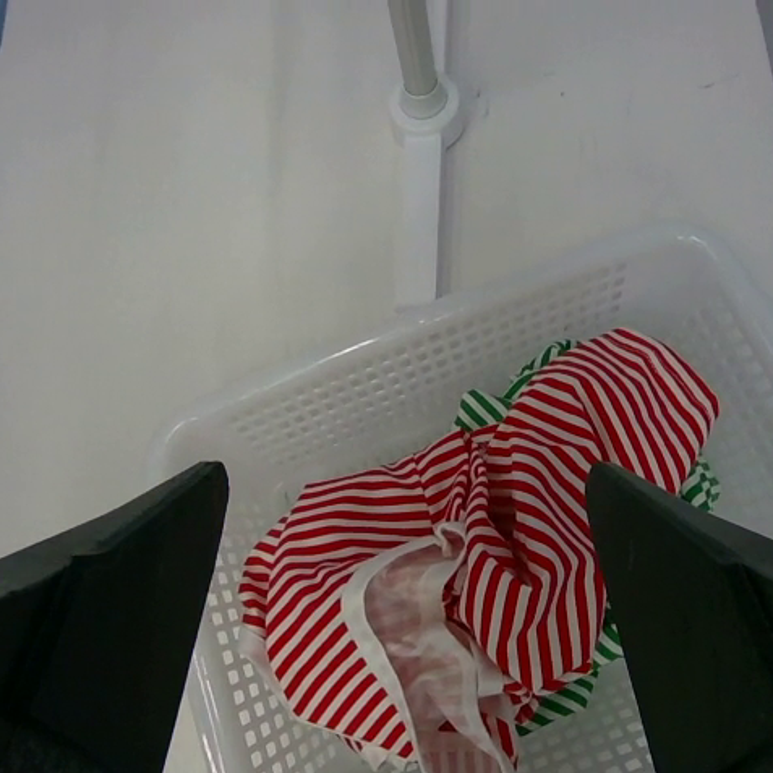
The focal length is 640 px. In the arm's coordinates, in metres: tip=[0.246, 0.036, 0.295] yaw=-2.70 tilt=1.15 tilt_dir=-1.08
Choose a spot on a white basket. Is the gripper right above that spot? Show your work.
White basket: at (345, 412)
Spot straight below the gripper: (448, 529)
Error right in the picture ≈ -0.066 m
Error up in the picture ≈ 0.078 m
Picture right, in the arm's axes = (cos(yaw), sin(yaw)) = (cos(-2.70), sin(-2.70)) = (-0.904, -0.427)
Picture up, in the arm's axes = (-sin(yaw), cos(yaw)) = (0.427, -0.904)
Move = error right · picture right + error up · picture up = -0.066 · (-0.904, -0.427) + 0.078 · (0.427, -0.904) = (0.093, -0.042) m
Goal = tip + move = (0.246, 0.036) + (0.093, -0.042) = (0.339, -0.006) m
Length of the move = √(0.093² + (-0.042)²) = 0.102 m
Lined up (within 0.02 m)? 0.102 ≥ 0.02, so no
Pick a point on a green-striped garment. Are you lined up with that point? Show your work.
Green-striped garment: at (482, 409)
Spot straight below the gripper: (448, 529)
Error right in the picture ≈ 0.018 m
Error up in the picture ≈ 0.077 m
Picture right, in the arm's axes = (cos(yaw), sin(yaw)) = (cos(-2.70), sin(-2.70)) = (-0.904, -0.427)
Picture up, in the arm's axes = (-sin(yaw), cos(yaw)) = (0.427, -0.904)
Move = error right · picture right + error up · picture up = 0.018 · (-0.904, -0.427) + 0.077 · (0.427, -0.904) = (0.017, -0.077) m
Goal = tip + move = (0.246, 0.036) + (0.017, -0.077) = (0.263, -0.041) m
Length of the move = √(0.017² + (-0.077)²) = 0.079 m
Lined up (within 0.02 m)? 0.079 ≥ 0.02, so no
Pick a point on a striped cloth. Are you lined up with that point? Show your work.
Striped cloth: at (472, 525)
Spot straight below the gripper: (448, 529)
Error right in the picture ≈ 0.012 m
Error up in the picture ≈ 0.001 m
Picture right, in the arm's axes = (cos(yaw), sin(yaw)) = (cos(-2.70), sin(-2.70)) = (-0.904, -0.427)
Picture up, in the arm's axes = (-sin(yaw), cos(yaw)) = (0.427, -0.904)
Move = error right · picture right + error up · picture up = 0.012 · (-0.904, -0.427) + 0.001 · (0.427, -0.904) = (-0.010, -0.006) m
Goal = tip + move = (0.246, 0.036) + (-0.010, -0.006) = (0.236, 0.030) m
Length of the move = √((-0.010)² + (-0.006)²) = 0.012 m
Lined up (within 0.02 m)? 0.012 < 0.02, so yes
